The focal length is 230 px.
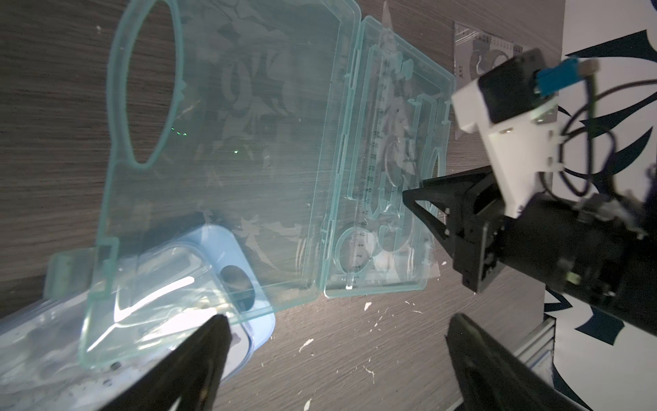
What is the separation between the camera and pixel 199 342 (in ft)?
0.236

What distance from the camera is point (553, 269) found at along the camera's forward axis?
0.144m

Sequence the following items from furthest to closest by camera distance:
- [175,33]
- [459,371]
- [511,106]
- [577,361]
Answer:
[577,361]
[175,33]
[511,106]
[459,371]

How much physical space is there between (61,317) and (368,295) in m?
0.240

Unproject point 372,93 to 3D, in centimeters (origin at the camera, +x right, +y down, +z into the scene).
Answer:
(4.3, -10.4, 24.1)

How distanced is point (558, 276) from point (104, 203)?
0.938 ft

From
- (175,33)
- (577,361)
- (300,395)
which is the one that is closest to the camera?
(175,33)

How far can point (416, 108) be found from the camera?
27.6 centimetres

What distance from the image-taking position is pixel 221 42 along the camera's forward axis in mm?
168

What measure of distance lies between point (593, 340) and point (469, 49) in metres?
0.665

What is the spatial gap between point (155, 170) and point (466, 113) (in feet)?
0.694

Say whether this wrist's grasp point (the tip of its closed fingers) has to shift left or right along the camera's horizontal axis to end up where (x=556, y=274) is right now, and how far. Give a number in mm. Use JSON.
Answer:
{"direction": "right", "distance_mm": 140}

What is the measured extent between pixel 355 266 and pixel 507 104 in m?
0.181

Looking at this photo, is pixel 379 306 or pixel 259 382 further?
pixel 379 306

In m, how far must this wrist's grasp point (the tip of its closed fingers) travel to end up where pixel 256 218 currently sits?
0.120

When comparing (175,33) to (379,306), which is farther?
(379,306)

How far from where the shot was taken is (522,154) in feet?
0.478

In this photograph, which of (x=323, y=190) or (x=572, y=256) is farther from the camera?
(x=323, y=190)

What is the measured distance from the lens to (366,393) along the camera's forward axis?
269 mm

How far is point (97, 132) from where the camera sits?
139mm

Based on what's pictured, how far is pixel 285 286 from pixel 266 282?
0.062ft

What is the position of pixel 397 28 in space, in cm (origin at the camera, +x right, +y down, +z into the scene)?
(7.2, -17.5, 25.2)

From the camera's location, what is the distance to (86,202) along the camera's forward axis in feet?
0.454

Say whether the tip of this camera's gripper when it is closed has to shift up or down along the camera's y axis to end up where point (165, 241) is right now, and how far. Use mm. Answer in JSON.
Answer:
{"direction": "up", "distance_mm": 23}

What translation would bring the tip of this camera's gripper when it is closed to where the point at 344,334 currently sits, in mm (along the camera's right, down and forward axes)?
(14, 85, 152)

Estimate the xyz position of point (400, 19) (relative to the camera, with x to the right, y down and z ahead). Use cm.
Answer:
(7.5, -18.6, 25.3)

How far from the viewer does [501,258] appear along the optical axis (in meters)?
0.173
